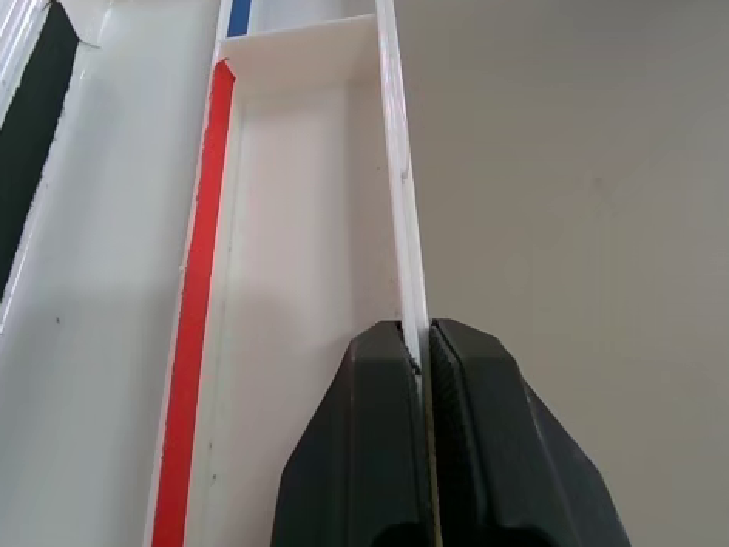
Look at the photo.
Between the case seen at x=399, y=180 and pixel x=93, y=47, which is at greater depth? -> Pixel x=93, y=47.
Distance of pixel x=357, y=303 from the lens? Use m. Round it. -> 0.11 m.
How far into the scene is pixel x=414, y=337, counting from the camera? Use m. Round it. -> 0.09 m.
